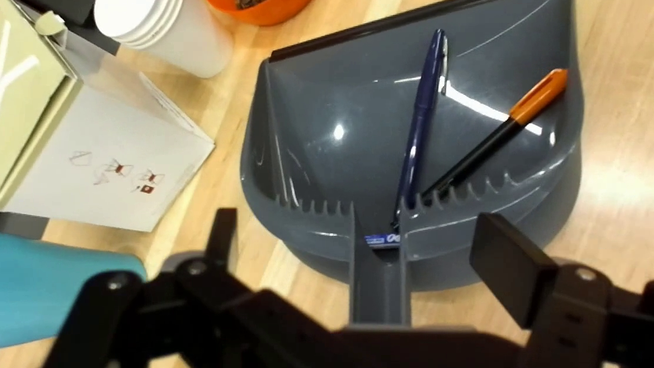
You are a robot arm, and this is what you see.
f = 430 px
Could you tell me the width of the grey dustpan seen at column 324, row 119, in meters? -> 0.193m
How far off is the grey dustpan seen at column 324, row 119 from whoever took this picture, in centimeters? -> 35.8cm
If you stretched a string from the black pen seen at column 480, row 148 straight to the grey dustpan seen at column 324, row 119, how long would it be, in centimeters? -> 12.3cm
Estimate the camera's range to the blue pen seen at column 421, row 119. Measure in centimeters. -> 31.0cm
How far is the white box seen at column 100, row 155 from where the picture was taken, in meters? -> 0.334m
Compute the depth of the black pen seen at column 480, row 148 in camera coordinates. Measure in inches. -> 11.3in
